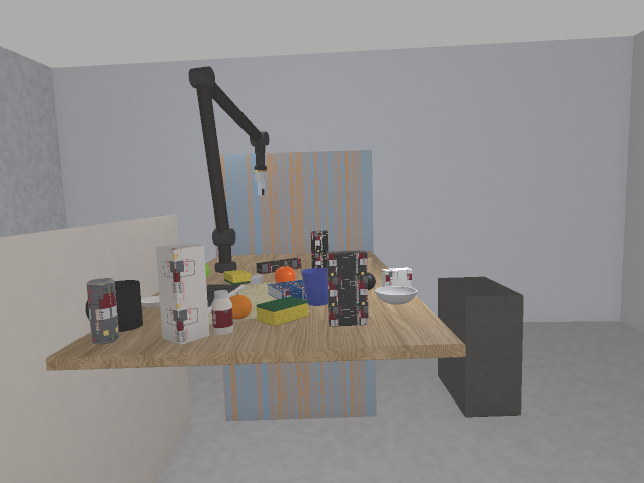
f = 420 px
From where this photo was taken, how far away is the cup near (315, 286) (centimeters)? 113 cm
From where this photo was taken, how far away is the spot at pixel (97, 297) (centimeters)? 87 cm
From where this photo was taken, how far away is the bowl near (395, 290) (centimeters)? 120 cm
From where this photo was taken, how far away is the box near (274, 265) (centimeters)? 168 cm
From where this photo was taken, how far away is the spot at pixel (420, 444) (centimeters)? 205 cm
From where this photo was taken, how far away is the spot at pixel (292, 431) (centimeters)? 220 cm
depth from camera for the spot at pixel (260, 273)
[centimeters] 166 cm
whats closer to the camera the spot at pixel (177, 481) or the spot at pixel (468, 422) the spot at pixel (177, 481)
